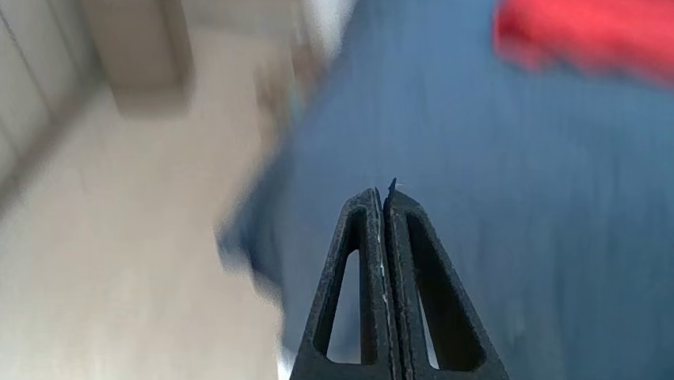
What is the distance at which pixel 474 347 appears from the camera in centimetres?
8.8

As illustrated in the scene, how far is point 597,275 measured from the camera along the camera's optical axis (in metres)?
0.324

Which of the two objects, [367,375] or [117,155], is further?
[117,155]

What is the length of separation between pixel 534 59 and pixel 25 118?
0.943 meters

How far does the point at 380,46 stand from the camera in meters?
0.359

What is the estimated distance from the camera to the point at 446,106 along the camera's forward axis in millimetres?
325

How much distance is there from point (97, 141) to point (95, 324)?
40.7 cm

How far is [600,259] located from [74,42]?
1.059 meters

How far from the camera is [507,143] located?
0.316 metres

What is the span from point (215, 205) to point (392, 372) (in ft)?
2.998

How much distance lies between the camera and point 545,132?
318 mm

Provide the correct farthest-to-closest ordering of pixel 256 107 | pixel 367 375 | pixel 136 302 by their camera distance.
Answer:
pixel 256 107
pixel 136 302
pixel 367 375

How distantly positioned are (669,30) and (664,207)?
5.06 inches

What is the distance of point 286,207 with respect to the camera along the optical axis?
1.149ft

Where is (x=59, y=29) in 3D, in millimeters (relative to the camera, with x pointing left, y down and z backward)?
(534, -306, -1005)

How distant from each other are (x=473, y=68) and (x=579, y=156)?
8.6cm

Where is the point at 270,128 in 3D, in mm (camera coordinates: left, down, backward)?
(141, -129, -1098)

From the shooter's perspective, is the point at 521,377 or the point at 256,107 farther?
the point at 256,107

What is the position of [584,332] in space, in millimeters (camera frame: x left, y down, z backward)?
(-169, 97, -346)

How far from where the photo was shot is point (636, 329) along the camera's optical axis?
33.8 cm

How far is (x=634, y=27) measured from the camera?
1.146 feet

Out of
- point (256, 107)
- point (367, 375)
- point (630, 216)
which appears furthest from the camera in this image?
point (256, 107)

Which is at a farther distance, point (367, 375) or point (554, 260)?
point (554, 260)
